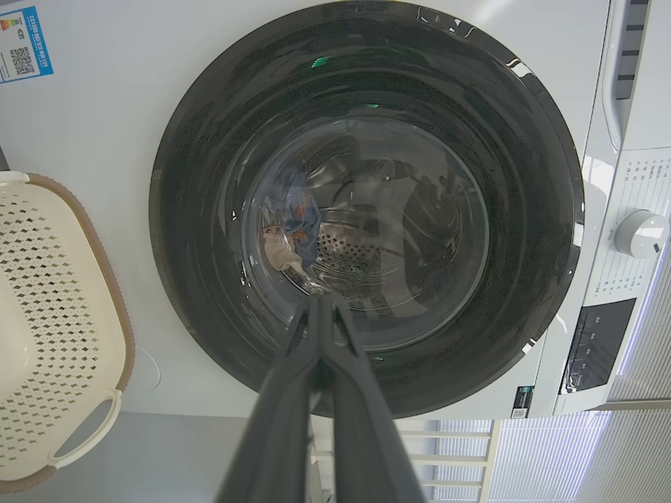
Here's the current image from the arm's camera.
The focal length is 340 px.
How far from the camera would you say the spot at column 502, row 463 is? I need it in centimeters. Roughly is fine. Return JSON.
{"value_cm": 139}
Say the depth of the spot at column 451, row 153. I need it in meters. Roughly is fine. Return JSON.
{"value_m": 0.34}
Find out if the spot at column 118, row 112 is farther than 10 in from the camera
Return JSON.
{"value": true}
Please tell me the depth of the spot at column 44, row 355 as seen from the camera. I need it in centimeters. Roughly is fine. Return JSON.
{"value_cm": 43}
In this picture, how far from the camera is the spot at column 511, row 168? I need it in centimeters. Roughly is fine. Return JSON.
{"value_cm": 32}
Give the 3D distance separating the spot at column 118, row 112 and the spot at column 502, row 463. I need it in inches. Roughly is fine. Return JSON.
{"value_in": 67}
